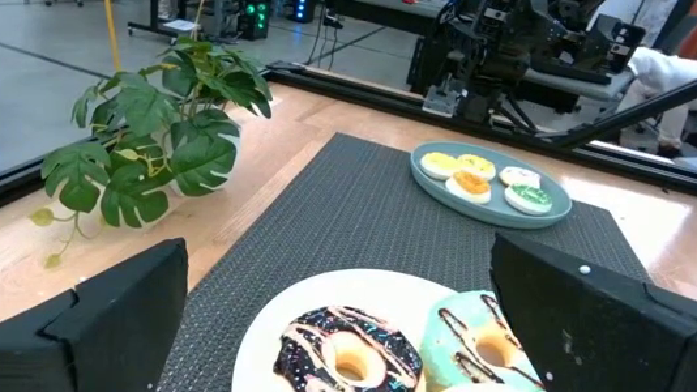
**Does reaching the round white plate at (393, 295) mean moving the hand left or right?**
Right, I think.

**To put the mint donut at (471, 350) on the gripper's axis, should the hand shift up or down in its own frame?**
Move the gripper down.

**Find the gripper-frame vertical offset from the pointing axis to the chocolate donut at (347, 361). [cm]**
Move 11.9 centimeters down.

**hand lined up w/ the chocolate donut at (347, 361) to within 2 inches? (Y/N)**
N.

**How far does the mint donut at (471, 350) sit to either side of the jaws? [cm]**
Around 8.9 centimeters right.

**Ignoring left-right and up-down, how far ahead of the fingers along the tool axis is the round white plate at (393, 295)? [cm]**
Something like 14.8 centimeters.

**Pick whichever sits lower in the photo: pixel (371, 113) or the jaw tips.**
The jaw tips are lower in the photo.

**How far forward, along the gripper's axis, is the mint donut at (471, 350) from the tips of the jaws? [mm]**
Looks like 94 millimeters.

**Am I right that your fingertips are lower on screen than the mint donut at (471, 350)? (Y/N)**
N.

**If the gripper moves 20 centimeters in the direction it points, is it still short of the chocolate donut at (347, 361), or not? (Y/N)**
N.

